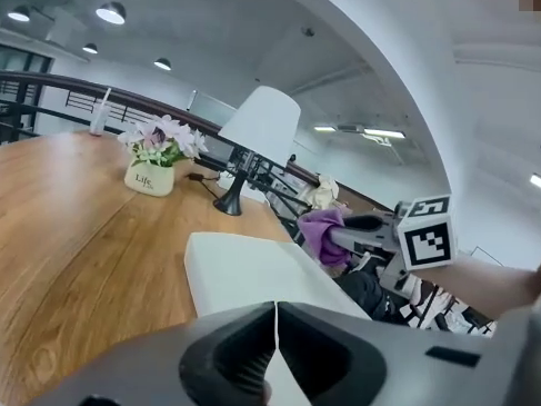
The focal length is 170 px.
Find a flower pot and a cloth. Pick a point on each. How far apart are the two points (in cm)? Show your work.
Flower pot: pixel (148, 179), depth: about 33.8 cm
Cloth: pixel (313, 225), depth: about 29.1 cm
Difference in the image plane: about 38.2 cm
Depth difference = 33.8 - 29.1 = 4.7 cm
Distance = sqrt(difference in the image plane^2 + depth difference^2) = sqrt(38.2^2 + 4.7^2) = 38.5 cm
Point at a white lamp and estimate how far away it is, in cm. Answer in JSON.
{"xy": [264, 124], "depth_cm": 38.5}
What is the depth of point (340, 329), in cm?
6.1
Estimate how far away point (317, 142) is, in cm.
554.6
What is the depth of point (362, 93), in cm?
284.0
